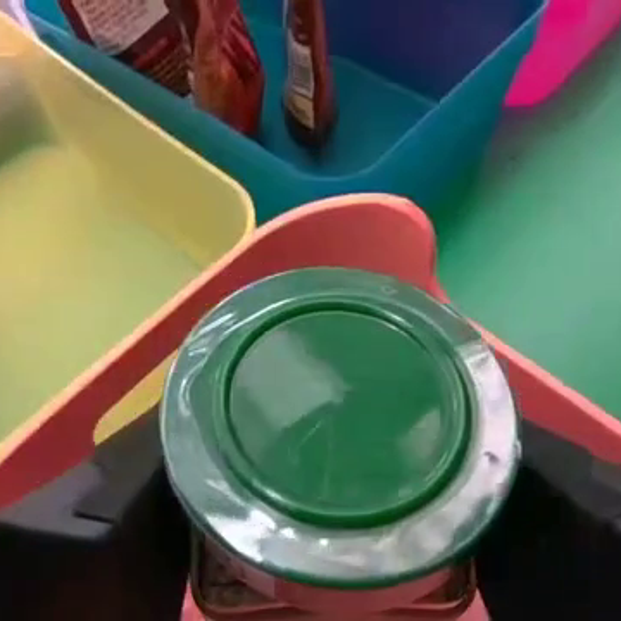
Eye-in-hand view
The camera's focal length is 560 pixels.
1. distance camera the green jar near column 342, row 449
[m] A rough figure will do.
0.06
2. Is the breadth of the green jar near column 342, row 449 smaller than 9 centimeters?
Yes.
